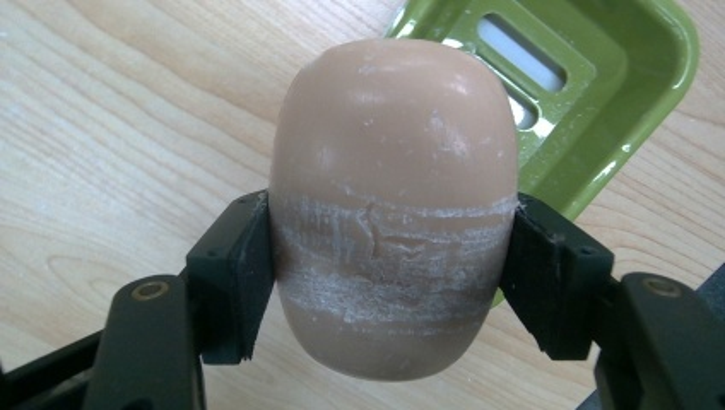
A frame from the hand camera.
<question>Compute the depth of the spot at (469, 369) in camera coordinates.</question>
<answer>Around 0.197 m.</answer>
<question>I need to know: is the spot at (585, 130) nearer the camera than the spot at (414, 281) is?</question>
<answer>No.</answer>
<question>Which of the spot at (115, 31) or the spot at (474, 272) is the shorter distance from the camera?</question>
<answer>The spot at (474, 272).</answer>
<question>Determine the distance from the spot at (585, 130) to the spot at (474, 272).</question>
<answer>Around 0.099 m.</answer>
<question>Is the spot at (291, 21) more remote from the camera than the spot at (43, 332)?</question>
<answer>No.</answer>
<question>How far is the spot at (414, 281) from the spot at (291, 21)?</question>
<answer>Around 0.119 m.</answer>
